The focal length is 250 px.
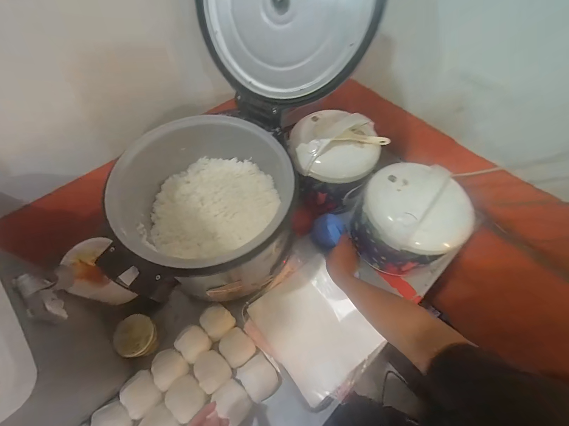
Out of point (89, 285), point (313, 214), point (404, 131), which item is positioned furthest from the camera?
point (404, 131)

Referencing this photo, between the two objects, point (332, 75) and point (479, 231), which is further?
point (479, 231)

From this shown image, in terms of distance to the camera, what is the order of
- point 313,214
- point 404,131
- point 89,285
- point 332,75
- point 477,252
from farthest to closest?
point 477,252
point 404,131
point 313,214
point 89,285
point 332,75

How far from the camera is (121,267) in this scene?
440mm

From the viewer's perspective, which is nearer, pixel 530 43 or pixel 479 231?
pixel 530 43

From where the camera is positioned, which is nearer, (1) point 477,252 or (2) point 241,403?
(2) point 241,403

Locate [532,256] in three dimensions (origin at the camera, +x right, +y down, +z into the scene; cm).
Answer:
(82.4, 14.6, 84.1)

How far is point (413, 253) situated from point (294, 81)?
1.489ft

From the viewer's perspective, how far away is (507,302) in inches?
41.23

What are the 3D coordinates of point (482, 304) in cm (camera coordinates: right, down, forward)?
(90.5, 41.7, 115.7)

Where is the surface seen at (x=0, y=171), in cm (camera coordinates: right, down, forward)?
(-59.5, -8.8, 52.9)

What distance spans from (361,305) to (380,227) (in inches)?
7.04

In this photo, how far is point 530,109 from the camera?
0.716 m

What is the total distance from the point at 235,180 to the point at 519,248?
0.964 meters

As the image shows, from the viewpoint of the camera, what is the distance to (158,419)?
1.743 feet

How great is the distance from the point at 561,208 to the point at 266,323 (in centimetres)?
83.2

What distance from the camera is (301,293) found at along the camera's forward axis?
27.44 inches

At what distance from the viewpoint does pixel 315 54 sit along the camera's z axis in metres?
0.485

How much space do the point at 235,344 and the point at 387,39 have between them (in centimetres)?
97.0

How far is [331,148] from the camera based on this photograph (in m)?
0.690

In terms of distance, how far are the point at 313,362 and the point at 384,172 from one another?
0.506m

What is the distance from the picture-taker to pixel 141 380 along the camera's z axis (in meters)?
0.565

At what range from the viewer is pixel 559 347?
945 mm
